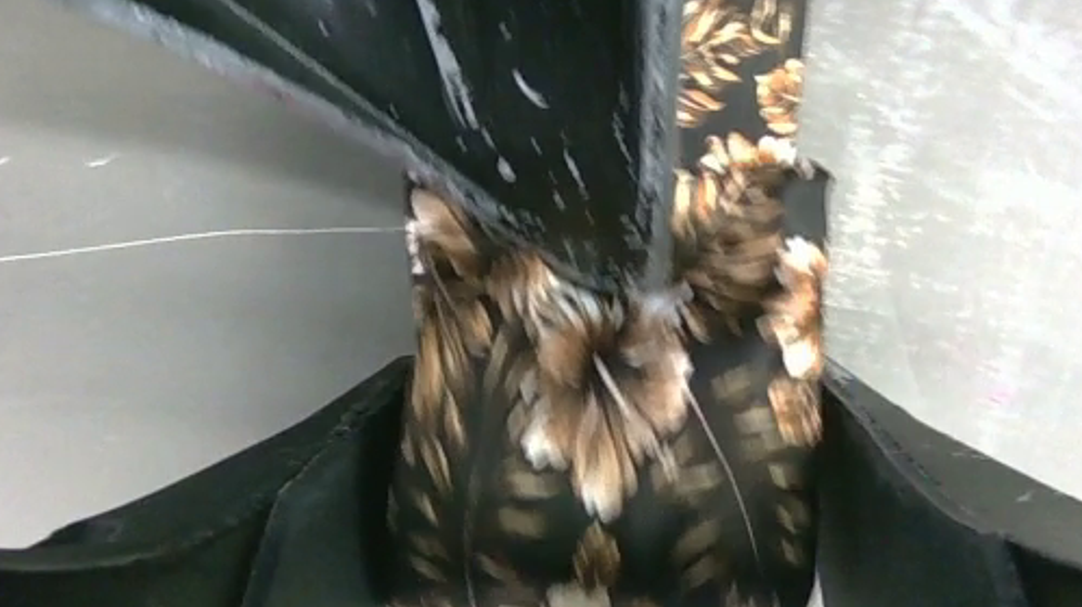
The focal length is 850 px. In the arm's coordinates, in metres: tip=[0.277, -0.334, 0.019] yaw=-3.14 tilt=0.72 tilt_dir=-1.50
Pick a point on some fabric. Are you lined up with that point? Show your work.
Fabric: pixel (606, 462)
Spot straight below the gripper: (610, 376)
Gap right in the image ≈ 0.003 m
Gap up in the image ≈ 0.001 m
Image right, in the arm's axes = (cos(yaw), sin(yaw)) = (cos(-3.14), sin(-3.14)) = (-1.000, -0.002)
Image up, in the arm's axes = (-sin(yaw), cos(yaw)) = (0.002, -1.000)
Move = gap right × image right + gap up × image up = 0.003 × (-1.000, -0.002) + 0.001 × (0.002, -1.000) = (-0.003, -0.001) m
Target = tip + move = (0.277, -0.334) + (-0.003, -0.001) = (0.274, -0.335) m
Distance to move = √((-0.003)² + (-0.001)²) = 0.003 m
Lined up (within 0.02 m)? 0.003 < 0.02, so yes
